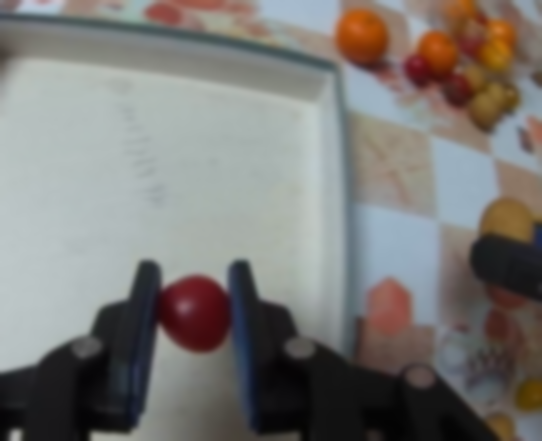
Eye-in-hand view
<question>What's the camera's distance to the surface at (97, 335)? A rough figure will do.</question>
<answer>85mm.</answer>
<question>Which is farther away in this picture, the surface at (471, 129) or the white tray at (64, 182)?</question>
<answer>The surface at (471, 129).</answer>
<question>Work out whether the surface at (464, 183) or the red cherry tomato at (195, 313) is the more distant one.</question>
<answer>The surface at (464, 183).</answer>
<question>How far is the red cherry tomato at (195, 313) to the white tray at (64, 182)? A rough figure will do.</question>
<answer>108mm.</answer>
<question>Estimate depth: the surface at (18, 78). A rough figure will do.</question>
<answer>181mm.</answer>
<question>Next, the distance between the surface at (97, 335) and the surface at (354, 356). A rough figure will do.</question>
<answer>141mm.</answer>
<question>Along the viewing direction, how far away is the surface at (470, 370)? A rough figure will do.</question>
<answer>207mm.</answer>
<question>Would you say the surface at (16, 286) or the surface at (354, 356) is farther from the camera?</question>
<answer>The surface at (354, 356).</answer>
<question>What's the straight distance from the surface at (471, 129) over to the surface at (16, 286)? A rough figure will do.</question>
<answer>313mm.</answer>
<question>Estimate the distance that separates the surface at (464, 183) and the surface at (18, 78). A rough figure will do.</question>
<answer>294mm.</answer>
